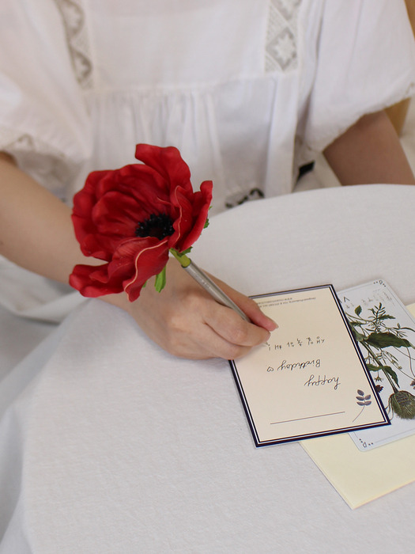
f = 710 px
will need to grip the pen, how wide is it
Use meters. Number only. Answer: 0.009
How much is the width of the white greeting card seen at (x=307, y=372)? Use meters. Number only. Answer: 0.115
how long is the red anemone flower
Use meters. Number only. Answer: 0.126
